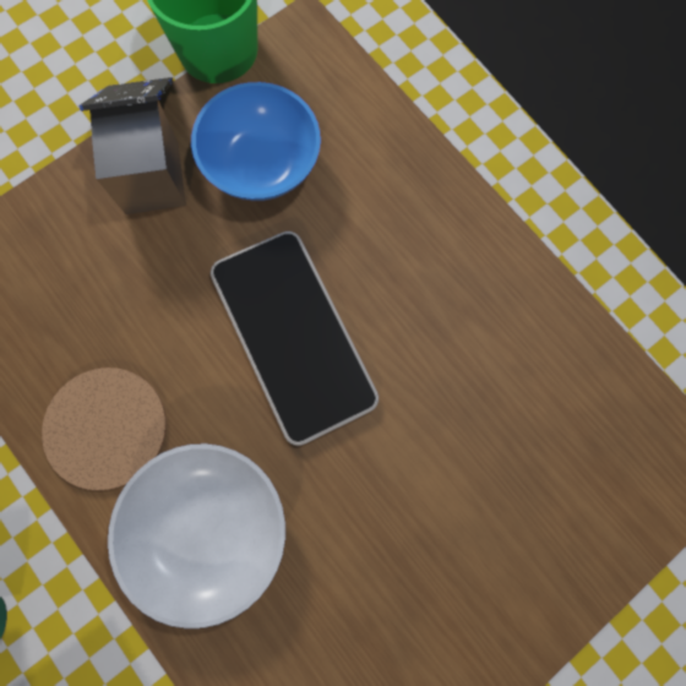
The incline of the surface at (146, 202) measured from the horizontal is 90°.
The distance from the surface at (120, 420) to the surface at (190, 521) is 8.7 cm.
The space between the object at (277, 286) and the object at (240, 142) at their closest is 2.6 cm.
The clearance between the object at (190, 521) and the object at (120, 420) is 1.3 cm.
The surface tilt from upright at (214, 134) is 37°.
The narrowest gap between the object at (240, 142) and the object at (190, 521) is 17.8 cm.
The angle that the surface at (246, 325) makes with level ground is 0°.
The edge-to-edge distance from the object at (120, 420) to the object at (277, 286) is 7.0 cm.
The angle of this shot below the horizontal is 78°.
